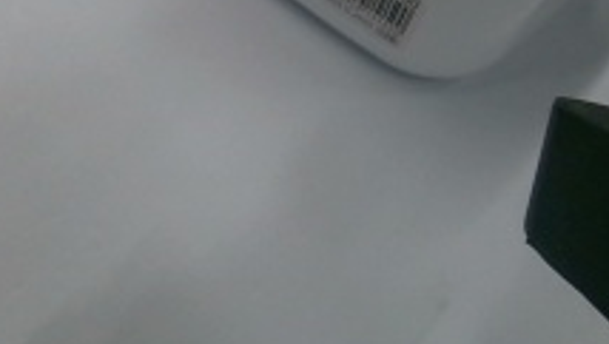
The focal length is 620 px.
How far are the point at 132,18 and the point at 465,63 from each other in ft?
0.319

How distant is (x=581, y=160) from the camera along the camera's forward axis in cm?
7.8

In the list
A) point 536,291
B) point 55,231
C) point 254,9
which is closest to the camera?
point 55,231

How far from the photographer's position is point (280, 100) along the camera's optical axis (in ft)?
0.576

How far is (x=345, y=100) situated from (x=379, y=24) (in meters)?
0.023

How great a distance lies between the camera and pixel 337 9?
18.1 centimetres

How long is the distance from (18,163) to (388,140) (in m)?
0.099

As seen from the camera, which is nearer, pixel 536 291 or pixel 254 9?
pixel 536 291

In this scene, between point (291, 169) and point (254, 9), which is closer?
point (291, 169)

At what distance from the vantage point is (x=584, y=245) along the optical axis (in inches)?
3.27

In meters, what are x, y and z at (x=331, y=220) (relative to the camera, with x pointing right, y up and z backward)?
(0.006, -0.012, -0.159)

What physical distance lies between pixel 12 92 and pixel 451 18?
118mm

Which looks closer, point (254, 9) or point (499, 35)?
point (499, 35)

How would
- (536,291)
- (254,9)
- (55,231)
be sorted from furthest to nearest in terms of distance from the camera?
1. (254,9)
2. (536,291)
3. (55,231)

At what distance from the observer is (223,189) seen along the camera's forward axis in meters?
0.156

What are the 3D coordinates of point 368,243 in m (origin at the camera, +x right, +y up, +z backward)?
(0.015, -0.017, -0.158)

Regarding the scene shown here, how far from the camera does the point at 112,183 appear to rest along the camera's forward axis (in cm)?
15.0

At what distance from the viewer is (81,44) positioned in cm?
17.0

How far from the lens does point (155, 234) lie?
0.478 ft

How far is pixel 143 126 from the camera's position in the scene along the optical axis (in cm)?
16.1

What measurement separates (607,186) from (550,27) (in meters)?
0.156

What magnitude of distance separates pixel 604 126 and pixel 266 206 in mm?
94

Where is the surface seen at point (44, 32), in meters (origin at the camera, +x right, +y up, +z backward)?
(-0.076, 0.041, -0.169)
